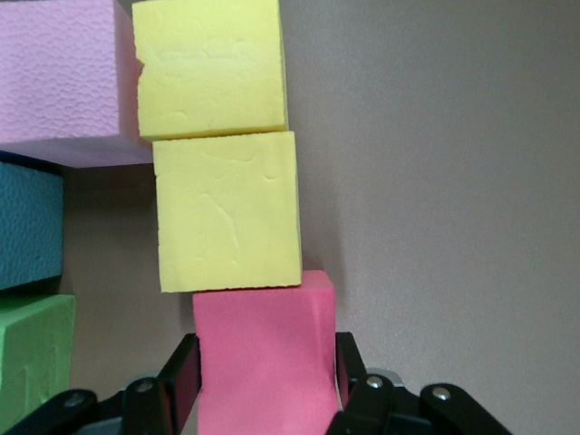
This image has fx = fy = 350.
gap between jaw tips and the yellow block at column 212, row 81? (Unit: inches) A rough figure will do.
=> 5
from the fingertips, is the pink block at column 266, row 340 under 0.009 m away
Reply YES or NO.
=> NO
